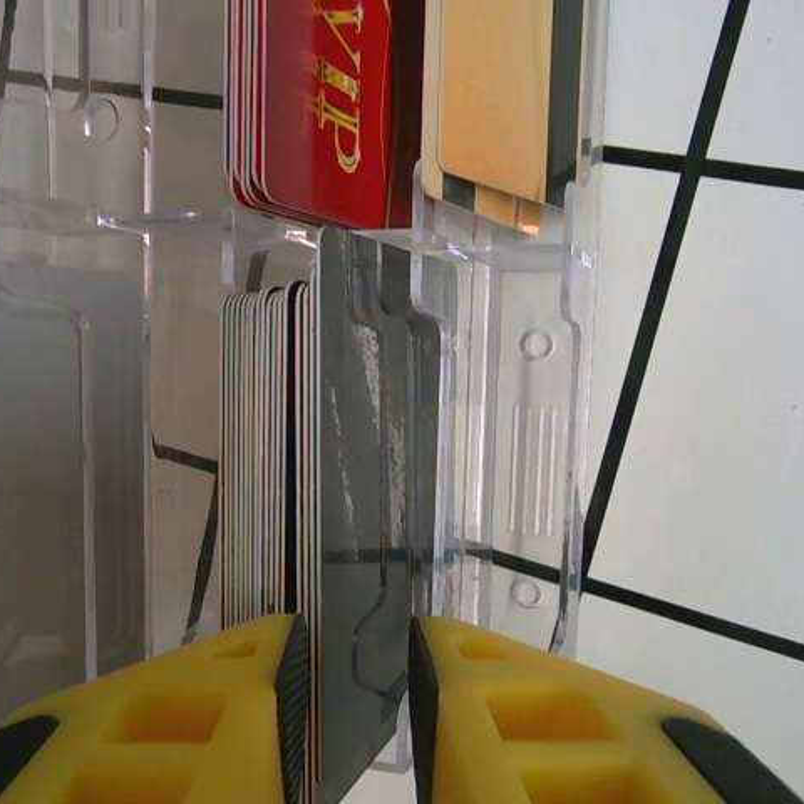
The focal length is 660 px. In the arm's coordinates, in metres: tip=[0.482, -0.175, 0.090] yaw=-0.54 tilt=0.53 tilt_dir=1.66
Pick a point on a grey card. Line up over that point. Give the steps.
Grey card: at (360, 505)
Spot straight below the gripper: (376, 625)
Offset right in the image ≈ -0.003 m
Offset up in the image ≈ 0.018 m
Image right, in the arm's axes = (cos(yaw), sin(yaw)) = (cos(-0.54), sin(-0.54)) = (0.858, -0.514)
Image up, in the arm's axes = (-sin(yaw), cos(yaw)) = (0.514, 0.858)
Move = offset right × image right + offset up × image up = -0.003 × (0.858, -0.514) + 0.018 × (0.514, 0.858) = (0.007, 0.017) m
Goal = tip + move = (0.482, -0.175) + (0.007, 0.017) = (0.489, -0.158) m
Length of the move = √(0.007² + 0.017²) = 0.018 m
Lined up before the move (within 0.02 m)? 0.018 < 0.02, so yes
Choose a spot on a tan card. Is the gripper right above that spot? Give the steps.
Tan card: at (494, 92)
Spot straight below the gripper: (376, 625)
Offset right in the image ≈ 0.013 m
Offset up in the image ≈ 0.091 m
Image right, in the arm's axes = (cos(yaw), sin(yaw)) = (cos(-0.54), sin(-0.54)) = (0.858, -0.514)
Image up, in the arm's axes = (-sin(yaw), cos(yaw)) = (0.514, 0.858)
Move = offset right × image right + offset up × image up = 0.013 × (0.858, -0.514) + 0.091 × (0.514, 0.858) = (0.058, 0.071) m
Goal = tip + move = (0.482, -0.175) + (0.058, 0.071) = (0.540, -0.104) m
Length of the move = √(0.058² + 0.071²) = 0.092 m
Lined up (within 0.02 m)? 0.092 ≥ 0.02, so no
